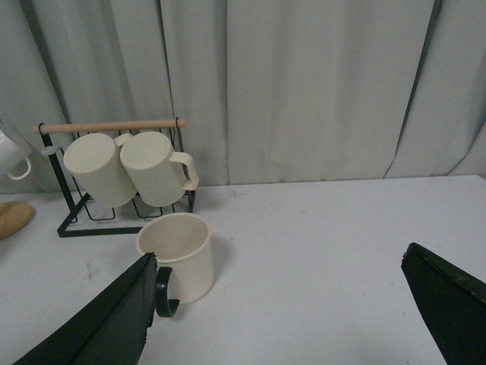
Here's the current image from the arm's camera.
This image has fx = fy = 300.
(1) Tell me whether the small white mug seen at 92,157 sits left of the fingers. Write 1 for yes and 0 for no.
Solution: 1
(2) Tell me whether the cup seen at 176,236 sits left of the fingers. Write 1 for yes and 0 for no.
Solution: 1
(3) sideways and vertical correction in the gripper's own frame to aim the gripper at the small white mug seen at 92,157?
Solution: Left 22.3 centimeters, down 10.9 centimeters.
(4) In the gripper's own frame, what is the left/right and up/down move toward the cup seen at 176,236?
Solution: Left 10.5 centimeters, down 21.0 centimeters.
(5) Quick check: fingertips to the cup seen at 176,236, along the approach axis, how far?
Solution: 26.4 centimeters.
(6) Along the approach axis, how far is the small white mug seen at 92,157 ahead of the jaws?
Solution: 31.3 centimeters.
